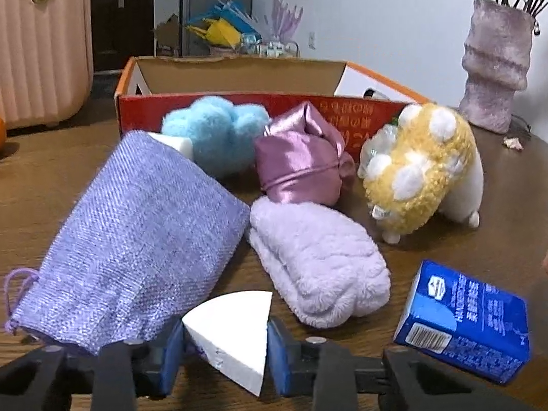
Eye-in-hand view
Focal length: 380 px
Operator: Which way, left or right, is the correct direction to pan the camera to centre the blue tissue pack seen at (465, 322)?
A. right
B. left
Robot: A. right
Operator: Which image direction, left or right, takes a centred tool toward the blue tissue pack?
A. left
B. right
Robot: B. right
